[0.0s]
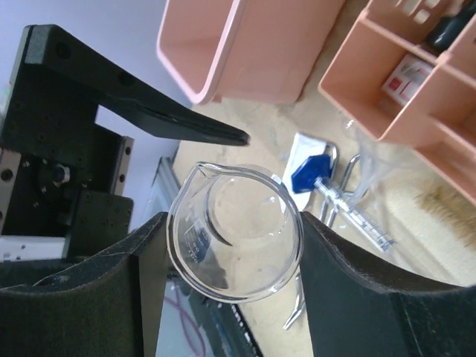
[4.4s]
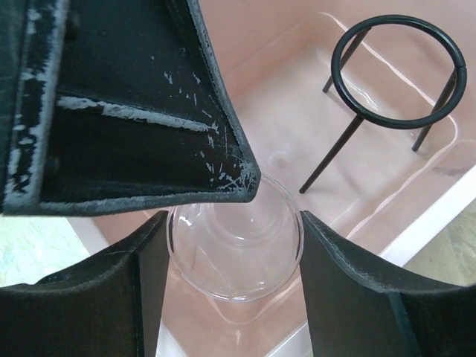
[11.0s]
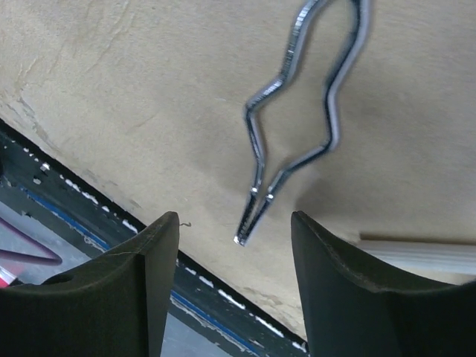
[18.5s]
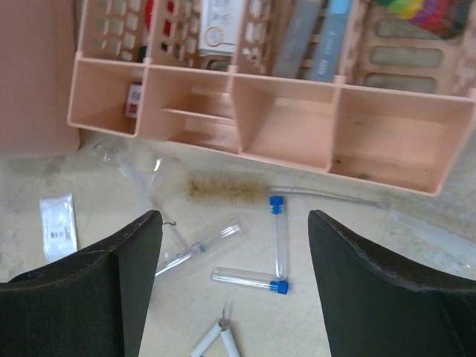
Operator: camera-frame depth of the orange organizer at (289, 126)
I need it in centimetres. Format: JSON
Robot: {"answer_cm": 29.6}
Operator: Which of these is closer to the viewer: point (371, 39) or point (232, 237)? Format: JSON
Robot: {"answer": "point (371, 39)"}
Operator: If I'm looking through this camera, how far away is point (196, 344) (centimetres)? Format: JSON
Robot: {"answer_cm": 36.4}
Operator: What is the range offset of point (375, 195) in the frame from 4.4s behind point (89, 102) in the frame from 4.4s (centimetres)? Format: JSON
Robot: {"answer_cm": 22.6}
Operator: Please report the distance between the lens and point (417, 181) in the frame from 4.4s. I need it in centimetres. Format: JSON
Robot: {"answer_cm": 29.2}
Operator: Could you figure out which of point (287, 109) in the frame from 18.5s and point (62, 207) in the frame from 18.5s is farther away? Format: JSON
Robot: {"answer": "point (62, 207) in the frame from 18.5s"}
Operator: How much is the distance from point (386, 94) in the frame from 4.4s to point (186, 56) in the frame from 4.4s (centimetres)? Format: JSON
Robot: {"answer_cm": 26.9}
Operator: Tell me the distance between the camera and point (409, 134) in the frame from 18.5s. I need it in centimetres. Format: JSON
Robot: {"answer_cm": 27.9}
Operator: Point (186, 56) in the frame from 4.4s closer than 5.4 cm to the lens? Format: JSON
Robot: {"answer": false}
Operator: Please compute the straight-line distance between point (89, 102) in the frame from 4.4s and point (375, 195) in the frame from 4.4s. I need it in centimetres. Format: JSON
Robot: {"answer_cm": 28.1}
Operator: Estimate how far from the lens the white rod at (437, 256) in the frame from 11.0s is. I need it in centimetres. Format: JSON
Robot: {"answer_cm": 12.3}
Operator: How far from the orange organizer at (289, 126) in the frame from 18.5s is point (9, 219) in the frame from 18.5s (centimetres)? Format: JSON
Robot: {"answer_cm": 44.2}
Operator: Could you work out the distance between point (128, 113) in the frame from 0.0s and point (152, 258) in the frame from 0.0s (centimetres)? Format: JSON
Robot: {"answer_cm": 10.7}
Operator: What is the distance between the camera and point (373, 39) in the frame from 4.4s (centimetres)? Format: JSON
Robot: {"answer_cm": 28.1}
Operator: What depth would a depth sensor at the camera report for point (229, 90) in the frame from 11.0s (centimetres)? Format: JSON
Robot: {"answer_cm": 12.2}
